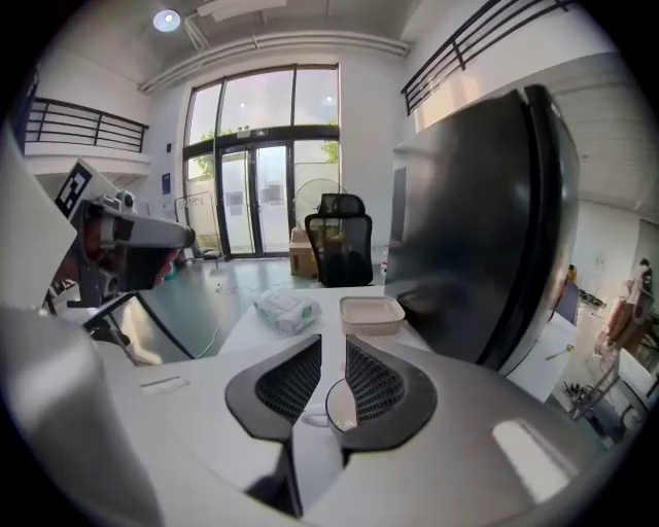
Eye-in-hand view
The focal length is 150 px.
[request] Which is at a greater distance from the camera, the point at (x=405, y=189) or the point at (x=305, y=209)? Tell me briefly.
[reply] It would be the point at (x=305, y=209).
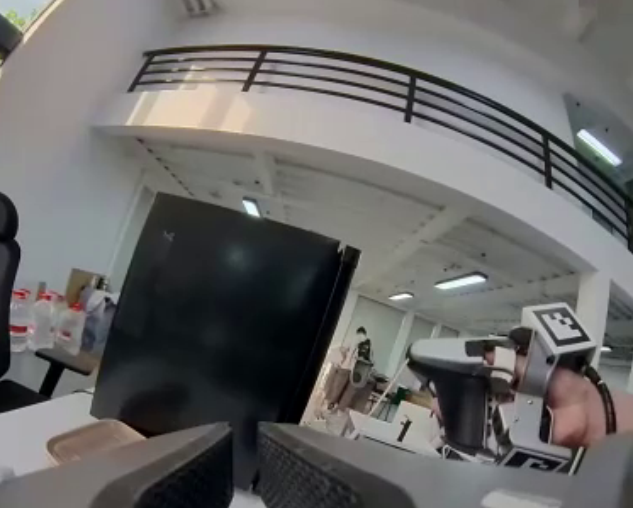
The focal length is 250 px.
[request] Which is at a greater distance from the camera, the point at (x=277, y=260) or the point at (x=14, y=177)? Tell me briefly.
[reply] It would be the point at (x=14, y=177).
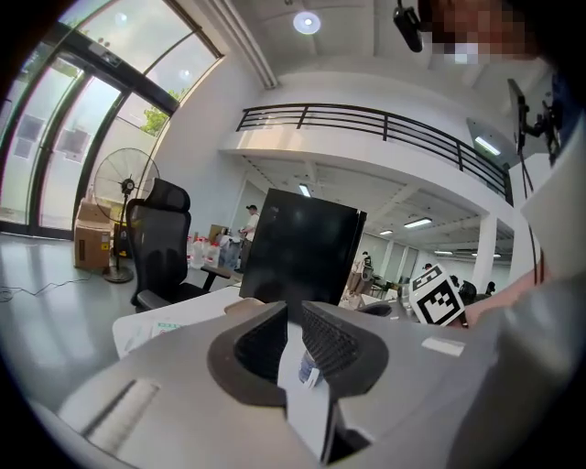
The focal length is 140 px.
[request] Which is at a greater distance from the camera, the point at (x=262, y=181) or the point at (x=273, y=130)? Tell me briefly.
[reply] It would be the point at (x=262, y=181).
